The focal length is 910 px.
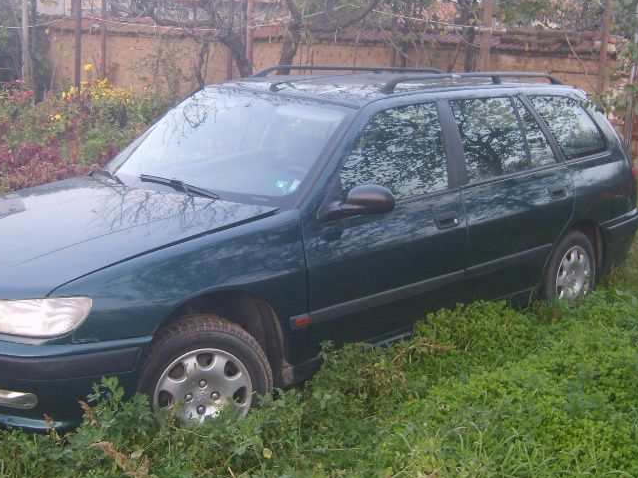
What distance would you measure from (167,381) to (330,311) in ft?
3.16

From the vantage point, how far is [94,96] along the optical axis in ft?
37.0

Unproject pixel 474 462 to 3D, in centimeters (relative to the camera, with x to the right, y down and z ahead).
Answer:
(59, 85, 350)

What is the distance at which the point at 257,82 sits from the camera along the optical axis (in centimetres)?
561

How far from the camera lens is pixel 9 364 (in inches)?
142

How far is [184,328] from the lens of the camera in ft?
12.9

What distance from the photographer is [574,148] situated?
20.2 ft

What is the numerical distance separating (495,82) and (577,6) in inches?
196

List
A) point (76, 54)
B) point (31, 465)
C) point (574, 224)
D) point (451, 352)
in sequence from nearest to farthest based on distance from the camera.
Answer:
point (31, 465), point (451, 352), point (574, 224), point (76, 54)

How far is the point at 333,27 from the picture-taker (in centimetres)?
934

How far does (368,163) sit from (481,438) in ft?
5.37

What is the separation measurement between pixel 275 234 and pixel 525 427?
1408 mm

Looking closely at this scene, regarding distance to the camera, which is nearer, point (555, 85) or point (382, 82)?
point (382, 82)

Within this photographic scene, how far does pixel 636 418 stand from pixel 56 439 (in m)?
2.45

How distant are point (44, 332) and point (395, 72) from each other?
393 centimetres

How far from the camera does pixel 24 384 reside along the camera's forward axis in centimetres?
362

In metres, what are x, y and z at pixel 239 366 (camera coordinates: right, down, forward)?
(-0.36, 0.57, 4.09)

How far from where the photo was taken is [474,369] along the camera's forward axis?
184 inches

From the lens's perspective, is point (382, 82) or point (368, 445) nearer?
point (368, 445)

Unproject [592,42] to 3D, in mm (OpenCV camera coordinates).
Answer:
(3111, -2237, 10301)

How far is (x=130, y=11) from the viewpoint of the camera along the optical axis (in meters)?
9.84

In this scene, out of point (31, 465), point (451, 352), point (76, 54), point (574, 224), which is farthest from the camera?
point (76, 54)

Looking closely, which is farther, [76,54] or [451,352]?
[76,54]
